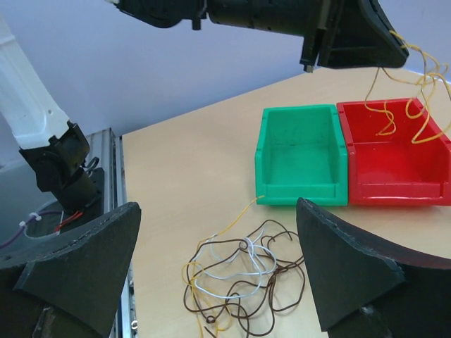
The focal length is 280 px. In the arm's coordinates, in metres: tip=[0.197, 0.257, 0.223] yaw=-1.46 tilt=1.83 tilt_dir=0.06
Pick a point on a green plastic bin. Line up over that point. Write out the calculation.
Green plastic bin: pixel (301, 154)
Where the gripper would land: below the picture
Error right in the picture ≈ 0.107 m
Error up in the picture ≈ 0.307 m
Picture right, in the arm's axes = (cos(yaw), sin(yaw)) = (cos(-1.46), sin(-1.46)) = (0.111, -0.994)
Picture up, in the arm's axes = (-sin(yaw), cos(yaw)) = (0.994, 0.111)
Move = error right * picture right + error up * picture up = 0.107 * (0.111, -0.994) + 0.307 * (0.994, 0.111) = (0.317, -0.072) m
New position = tip + move = (0.197, 0.257) + (0.317, -0.072) = (0.514, 0.185) m
Distance to move = sqrt(0.317^2 + (-0.072)^2) = 0.325 m
Lined up to begin with (within 0.02 m)? 0.325 >= 0.02, so no
